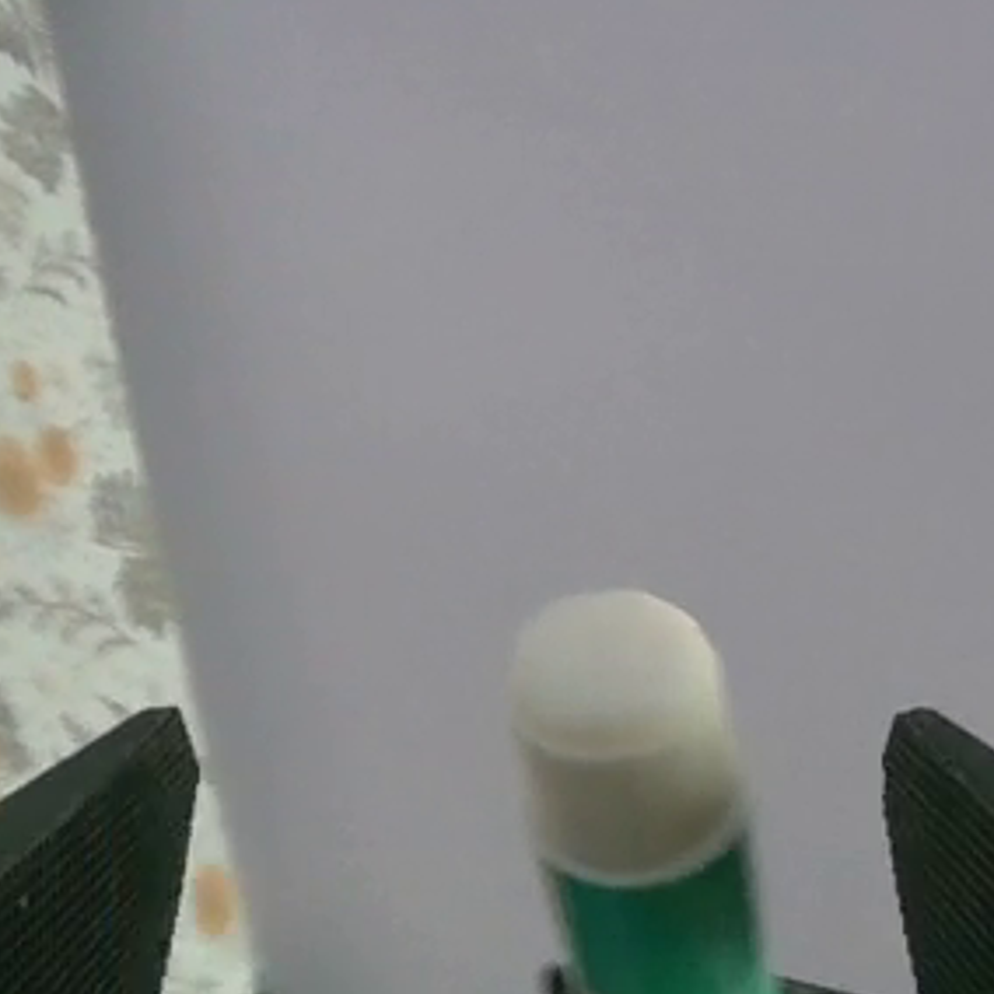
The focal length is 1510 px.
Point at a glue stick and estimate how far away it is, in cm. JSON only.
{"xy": [617, 680], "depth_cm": 11.9}
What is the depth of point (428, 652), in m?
0.843
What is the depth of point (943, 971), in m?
0.128
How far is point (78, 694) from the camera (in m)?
0.713
